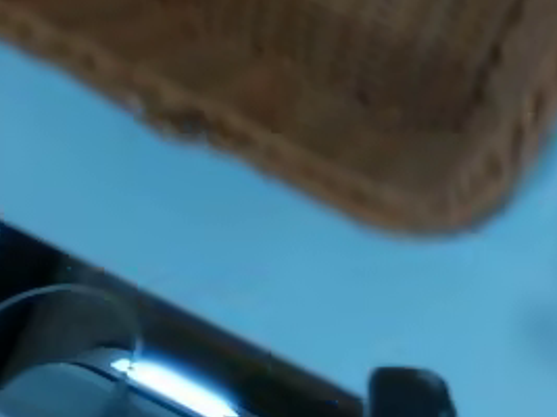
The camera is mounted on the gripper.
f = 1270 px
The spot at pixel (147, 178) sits 57.5 centimetres from the camera.
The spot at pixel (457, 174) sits 41.0 centimetres from the camera.
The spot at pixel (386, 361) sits 55.3 centimetres from the camera.
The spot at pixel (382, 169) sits 43.3 centimetres from the camera.
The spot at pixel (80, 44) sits 44.2 centimetres from the camera.
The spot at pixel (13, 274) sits 130.7 centimetres from the camera.
